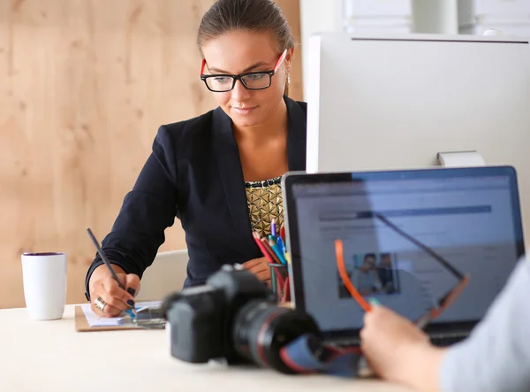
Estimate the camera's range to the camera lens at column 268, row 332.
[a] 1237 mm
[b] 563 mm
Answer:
[a]
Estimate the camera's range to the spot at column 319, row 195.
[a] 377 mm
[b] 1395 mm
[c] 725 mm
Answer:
[b]
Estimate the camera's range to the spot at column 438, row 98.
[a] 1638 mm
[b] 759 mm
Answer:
[a]
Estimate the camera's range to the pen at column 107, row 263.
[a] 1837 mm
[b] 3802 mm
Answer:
[a]
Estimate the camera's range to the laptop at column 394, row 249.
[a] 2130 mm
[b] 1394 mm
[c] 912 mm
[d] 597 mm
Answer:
[b]
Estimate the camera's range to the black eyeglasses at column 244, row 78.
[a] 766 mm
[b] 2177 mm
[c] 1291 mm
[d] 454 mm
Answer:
[b]
